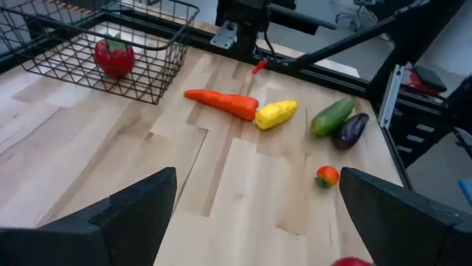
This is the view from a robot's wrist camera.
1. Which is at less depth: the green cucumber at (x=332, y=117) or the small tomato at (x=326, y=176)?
small tomato
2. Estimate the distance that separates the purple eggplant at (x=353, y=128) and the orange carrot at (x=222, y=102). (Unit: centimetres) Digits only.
25.5
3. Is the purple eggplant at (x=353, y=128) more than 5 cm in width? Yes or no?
no
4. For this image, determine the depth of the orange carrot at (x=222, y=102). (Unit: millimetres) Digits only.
447
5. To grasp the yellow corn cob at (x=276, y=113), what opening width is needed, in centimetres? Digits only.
4.1
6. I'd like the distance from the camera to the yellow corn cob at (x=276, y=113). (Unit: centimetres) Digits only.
43.8
